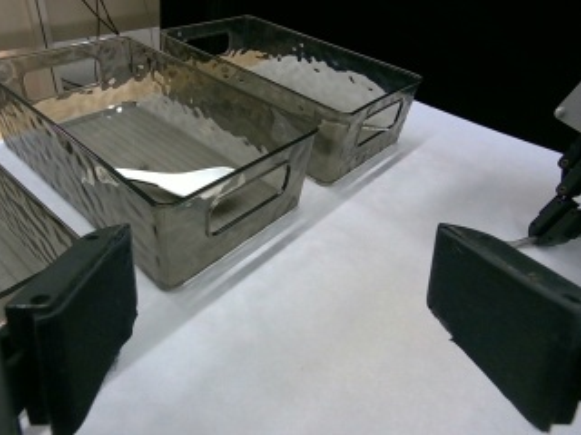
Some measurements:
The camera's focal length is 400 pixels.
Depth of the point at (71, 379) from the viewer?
6.2 cm
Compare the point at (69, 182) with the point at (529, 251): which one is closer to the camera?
the point at (69, 182)
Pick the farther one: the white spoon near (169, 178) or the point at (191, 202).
the white spoon near (169, 178)
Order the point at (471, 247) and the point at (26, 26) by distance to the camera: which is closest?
the point at (471, 247)
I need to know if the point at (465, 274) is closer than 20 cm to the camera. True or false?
true
